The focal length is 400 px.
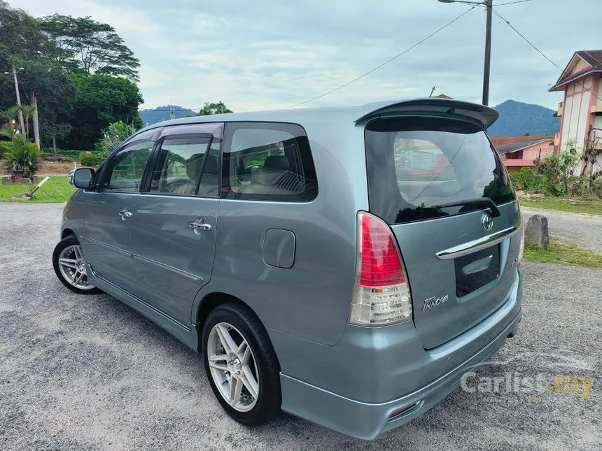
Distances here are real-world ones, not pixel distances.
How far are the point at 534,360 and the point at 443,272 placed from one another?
69.1 inches

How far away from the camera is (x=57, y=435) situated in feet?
7.31

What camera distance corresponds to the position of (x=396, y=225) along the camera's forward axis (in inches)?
68.6

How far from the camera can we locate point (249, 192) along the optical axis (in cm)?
224

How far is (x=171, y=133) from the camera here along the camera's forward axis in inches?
119

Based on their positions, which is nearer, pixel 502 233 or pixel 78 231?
pixel 502 233

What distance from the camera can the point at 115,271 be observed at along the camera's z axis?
137 inches

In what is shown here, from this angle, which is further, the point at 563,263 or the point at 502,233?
the point at 563,263

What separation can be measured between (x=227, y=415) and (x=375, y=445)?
87 cm

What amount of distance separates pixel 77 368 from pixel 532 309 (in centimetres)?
408

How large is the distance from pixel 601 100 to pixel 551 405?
32.6 metres

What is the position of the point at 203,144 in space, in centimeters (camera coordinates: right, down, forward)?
(-65, -54, 267)

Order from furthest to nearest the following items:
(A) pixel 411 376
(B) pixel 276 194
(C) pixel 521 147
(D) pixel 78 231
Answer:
1. (C) pixel 521 147
2. (D) pixel 78 231
3. (B) pixel 276 194
4. (A) pixel 411 376

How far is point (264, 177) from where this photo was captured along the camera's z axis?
2.21 metres

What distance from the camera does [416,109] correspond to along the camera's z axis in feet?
6.64

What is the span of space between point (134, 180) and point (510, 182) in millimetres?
2837

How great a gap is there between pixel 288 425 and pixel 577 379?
2035 millimetres

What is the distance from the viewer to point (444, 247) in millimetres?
1875

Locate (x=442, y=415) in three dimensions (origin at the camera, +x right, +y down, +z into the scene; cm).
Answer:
(84, 113, 239)

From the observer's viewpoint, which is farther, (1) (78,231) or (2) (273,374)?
(1) (78,231)

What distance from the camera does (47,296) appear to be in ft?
14.4

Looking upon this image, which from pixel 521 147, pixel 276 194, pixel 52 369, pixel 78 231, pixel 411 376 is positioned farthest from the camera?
pixel 521 147

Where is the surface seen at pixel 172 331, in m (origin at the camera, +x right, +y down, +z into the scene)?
(-0.90, 0.75, 2.83)
